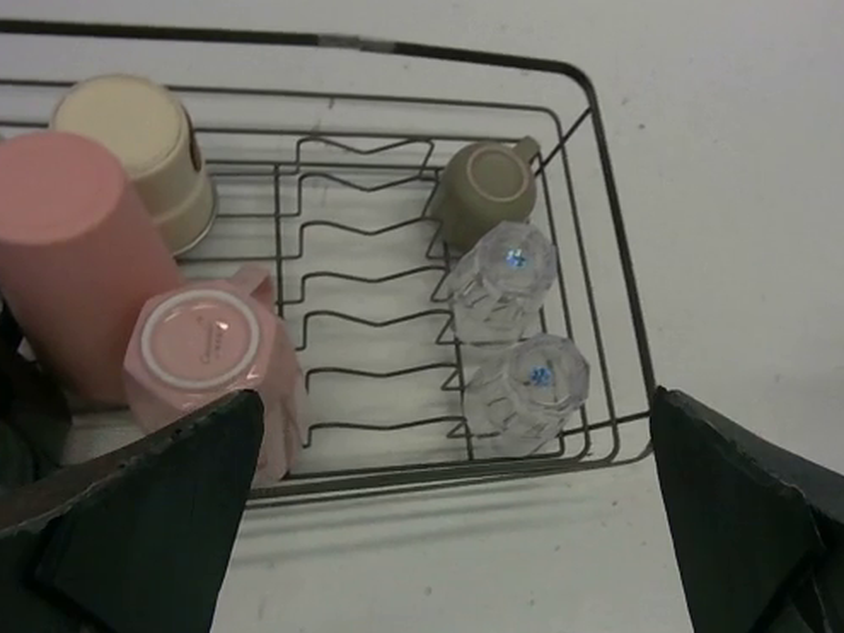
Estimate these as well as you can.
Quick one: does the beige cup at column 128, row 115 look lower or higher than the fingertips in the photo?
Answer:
higher
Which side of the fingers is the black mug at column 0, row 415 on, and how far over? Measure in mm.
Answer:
left by 202
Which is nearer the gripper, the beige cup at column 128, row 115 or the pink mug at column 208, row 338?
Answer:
pink mug
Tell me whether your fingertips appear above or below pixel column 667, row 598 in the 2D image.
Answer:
above
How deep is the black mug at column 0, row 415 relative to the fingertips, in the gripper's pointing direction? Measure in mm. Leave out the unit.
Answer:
82
